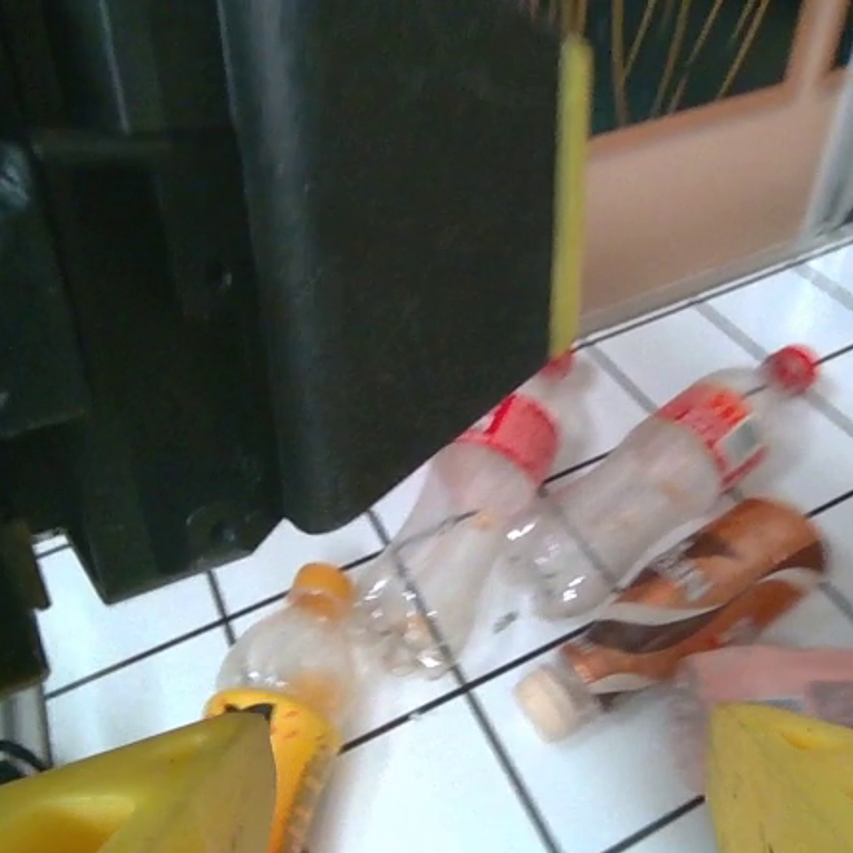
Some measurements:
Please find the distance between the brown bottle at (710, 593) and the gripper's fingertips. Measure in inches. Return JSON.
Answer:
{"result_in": 11.1}
